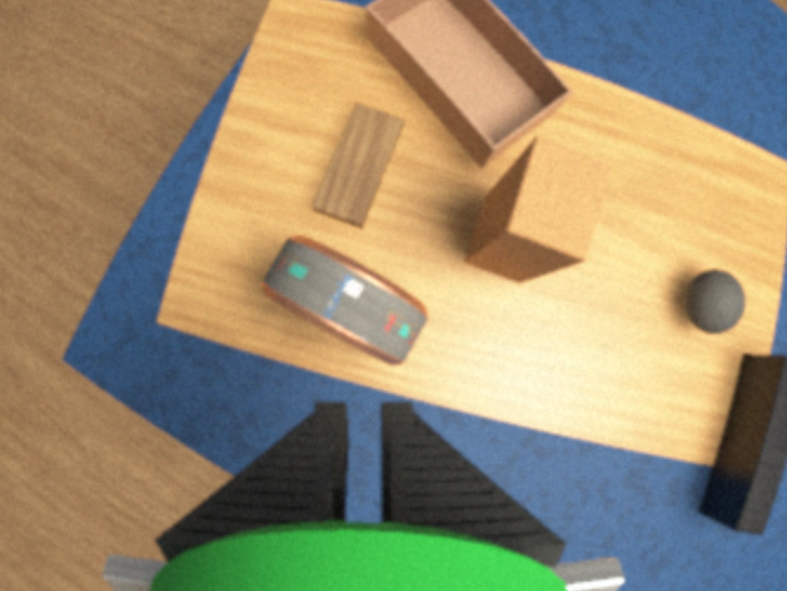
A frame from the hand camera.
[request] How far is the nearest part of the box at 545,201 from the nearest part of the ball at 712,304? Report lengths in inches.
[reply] 4.2
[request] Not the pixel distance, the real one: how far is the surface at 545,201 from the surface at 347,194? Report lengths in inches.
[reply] 5.3
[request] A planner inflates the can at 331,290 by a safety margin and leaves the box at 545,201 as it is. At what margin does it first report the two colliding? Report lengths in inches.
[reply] 1.6
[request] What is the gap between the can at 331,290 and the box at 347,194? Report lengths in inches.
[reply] 1.0
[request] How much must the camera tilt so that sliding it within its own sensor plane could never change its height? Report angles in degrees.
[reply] 5
